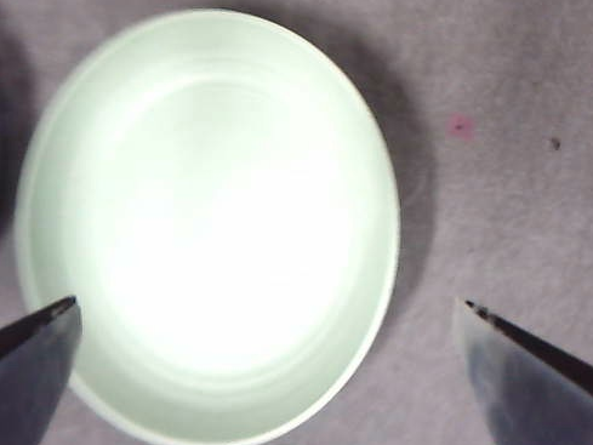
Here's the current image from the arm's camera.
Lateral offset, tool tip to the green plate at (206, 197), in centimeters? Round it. 4 centimeters left or so.
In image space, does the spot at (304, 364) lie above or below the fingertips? The spot at (304, 364) appears below the fingertips in the image.
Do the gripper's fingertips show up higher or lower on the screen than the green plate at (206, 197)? The gripper's fingertips are lower in the photo.
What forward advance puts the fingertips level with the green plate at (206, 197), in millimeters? Around 146 millimeters forward.
